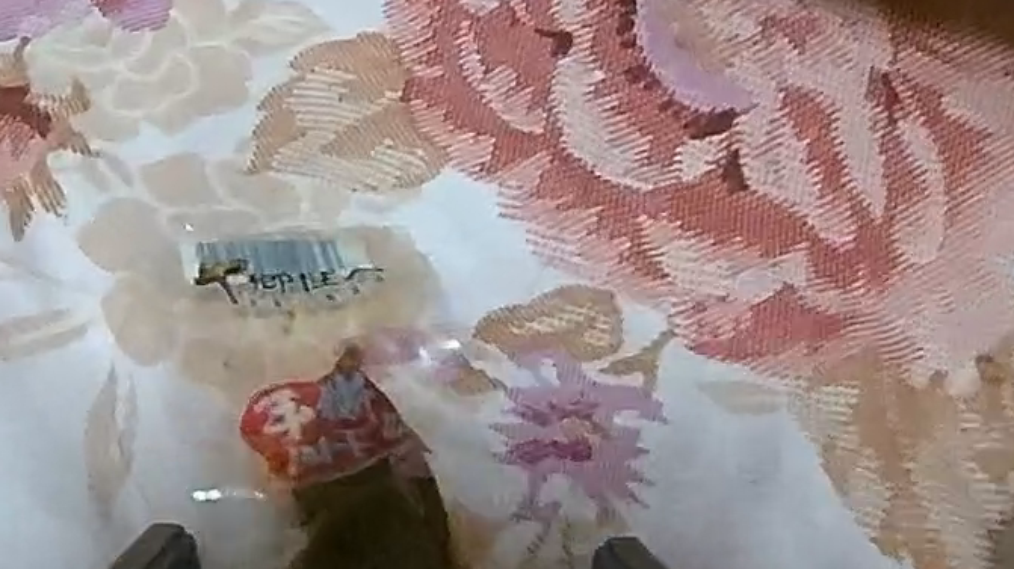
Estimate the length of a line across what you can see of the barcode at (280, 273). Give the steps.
True size ~ 3.4 cm
Edges: (192, 273), (381, 273)
Size in pixels = 381 - 192 = 189 px
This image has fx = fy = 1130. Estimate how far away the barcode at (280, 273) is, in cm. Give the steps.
Distance from the camera = focal length * true size / size in pixels = 1130 * 3.4 / 189 = 20.3 cm
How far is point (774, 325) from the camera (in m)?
0.20
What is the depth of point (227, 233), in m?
0.21
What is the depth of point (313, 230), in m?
0.21
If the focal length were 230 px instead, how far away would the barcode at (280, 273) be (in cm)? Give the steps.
Distance from the camera = focal length * true size / size in pixels = 230 * 3.4 / 189 = 4.1 cm
